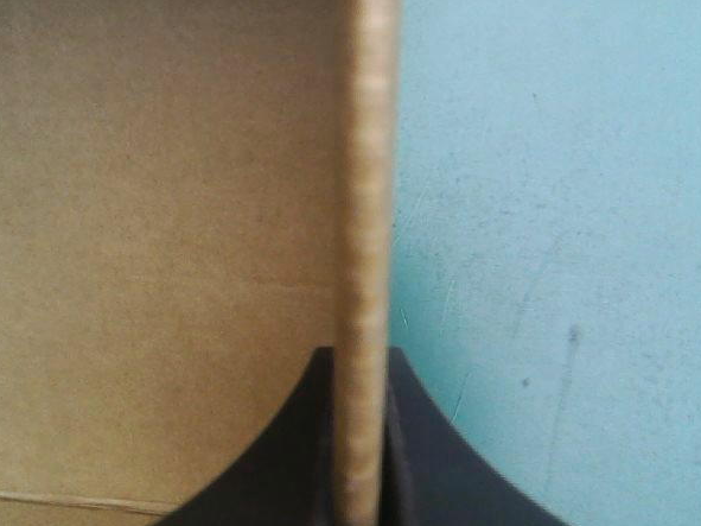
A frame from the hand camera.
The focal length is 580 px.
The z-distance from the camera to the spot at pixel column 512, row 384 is 33.3cm.
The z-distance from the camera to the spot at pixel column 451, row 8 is 37.3cm.
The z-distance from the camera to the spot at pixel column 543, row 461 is 32.5cm.
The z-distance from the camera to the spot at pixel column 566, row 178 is 34.8cm.
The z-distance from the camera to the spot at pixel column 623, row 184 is 34.3cm.
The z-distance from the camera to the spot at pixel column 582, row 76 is 35.6cm.
